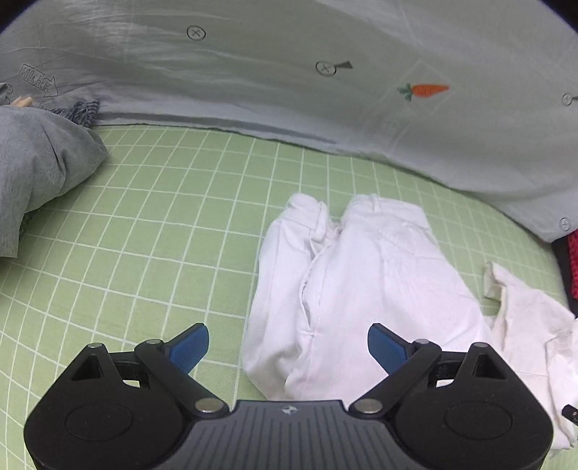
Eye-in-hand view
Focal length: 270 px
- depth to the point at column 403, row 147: 38.9 centimeters
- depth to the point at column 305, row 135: 38.8 centimeters
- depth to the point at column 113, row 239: 26.4 centimeters
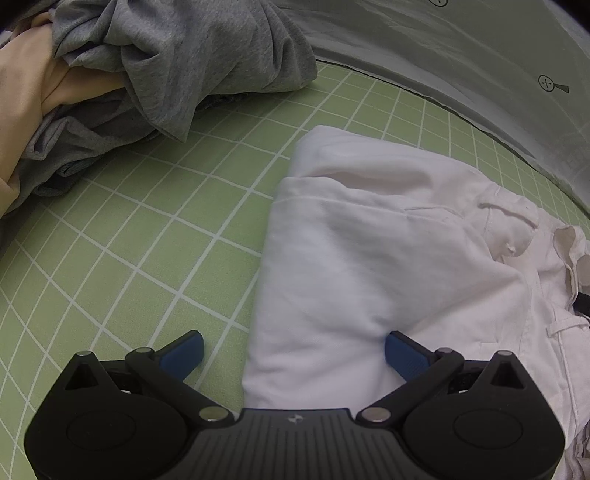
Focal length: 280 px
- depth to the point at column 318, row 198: 13.0 centimeters
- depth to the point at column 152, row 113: 14.5 centimeters
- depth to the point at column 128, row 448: 4.1 centimeters
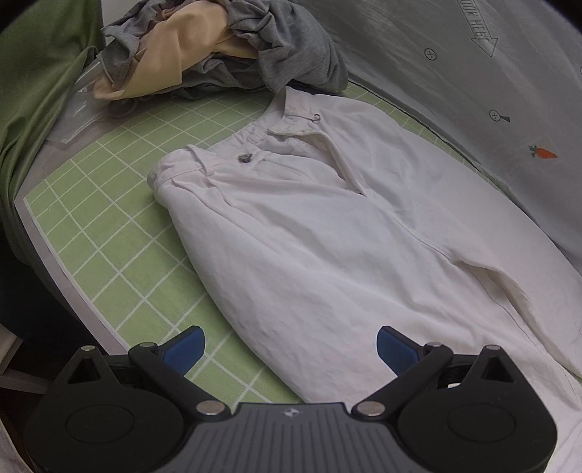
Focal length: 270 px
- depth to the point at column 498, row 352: 7.4 centimeters
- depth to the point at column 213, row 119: 34.8 centimeters
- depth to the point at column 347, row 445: 4.6 centimeters
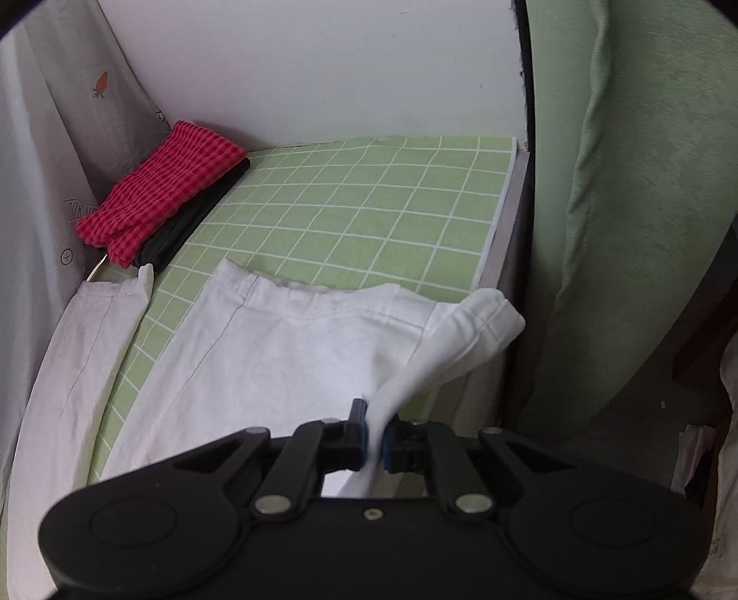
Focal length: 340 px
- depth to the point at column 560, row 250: 25.8 centimeters
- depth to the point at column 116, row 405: 29.4 centimeters
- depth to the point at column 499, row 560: 4.0 centimeters
